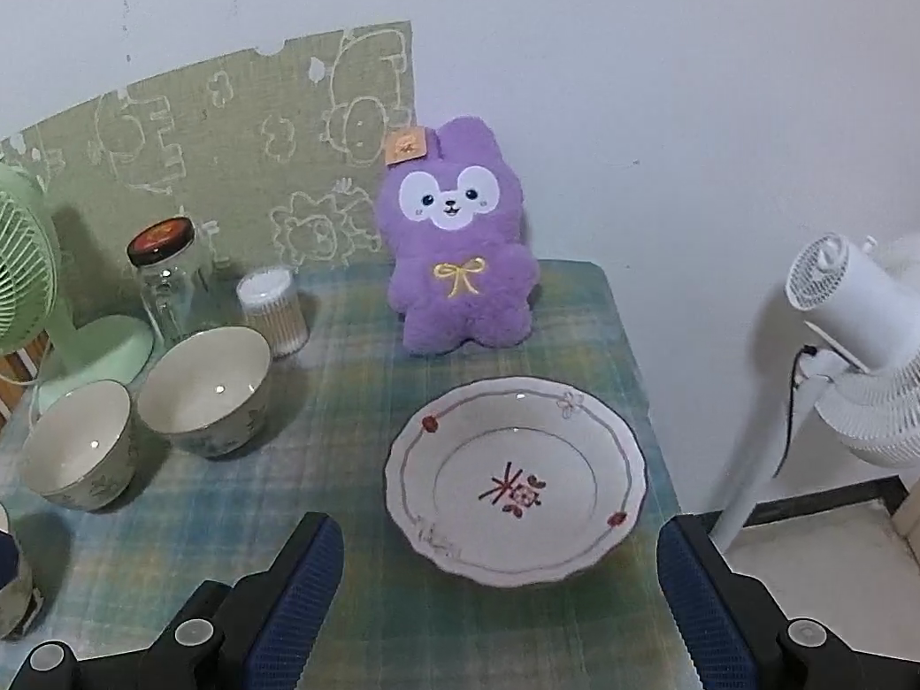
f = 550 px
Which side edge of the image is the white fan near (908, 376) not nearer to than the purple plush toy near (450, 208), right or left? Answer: Left.
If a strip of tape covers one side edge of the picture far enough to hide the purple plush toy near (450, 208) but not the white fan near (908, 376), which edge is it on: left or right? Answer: Left.
